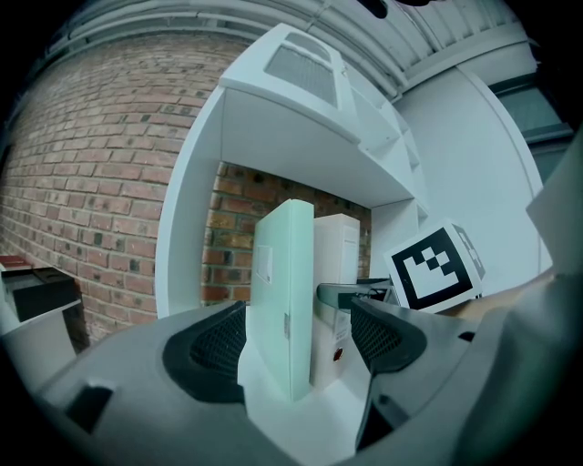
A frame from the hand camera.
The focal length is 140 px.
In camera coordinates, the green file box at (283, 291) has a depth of 168 mm.
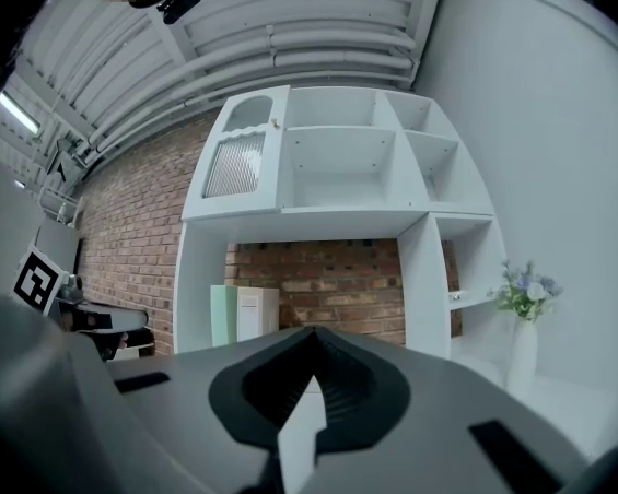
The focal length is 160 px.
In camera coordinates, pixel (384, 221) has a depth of 456 mm.
